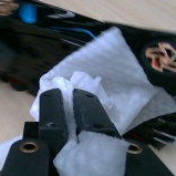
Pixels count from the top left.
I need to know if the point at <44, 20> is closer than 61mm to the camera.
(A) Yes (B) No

B

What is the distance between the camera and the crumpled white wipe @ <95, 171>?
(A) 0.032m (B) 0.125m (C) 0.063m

C

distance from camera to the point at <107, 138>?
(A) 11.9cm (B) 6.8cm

B

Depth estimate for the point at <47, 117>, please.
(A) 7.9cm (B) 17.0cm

A

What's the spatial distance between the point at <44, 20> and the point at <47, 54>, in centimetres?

1.9cm.

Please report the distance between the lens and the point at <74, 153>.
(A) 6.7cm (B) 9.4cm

A

